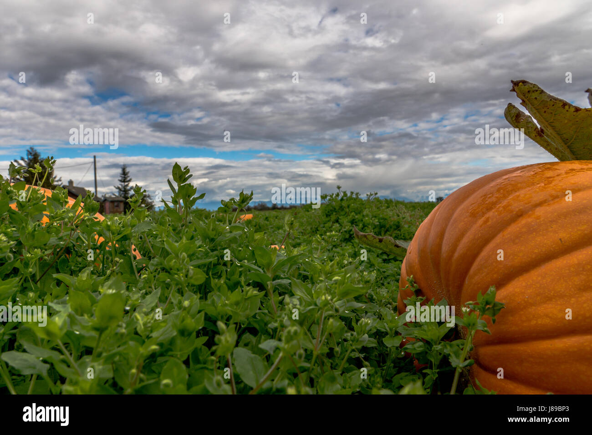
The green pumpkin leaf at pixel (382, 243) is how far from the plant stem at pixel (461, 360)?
42.5 centimeters.

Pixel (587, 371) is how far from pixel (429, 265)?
22.9 centimeters.

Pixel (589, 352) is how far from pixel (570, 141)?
33.5 centimeters.

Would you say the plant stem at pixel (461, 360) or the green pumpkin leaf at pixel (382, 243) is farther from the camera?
The green pumpkin leaf.

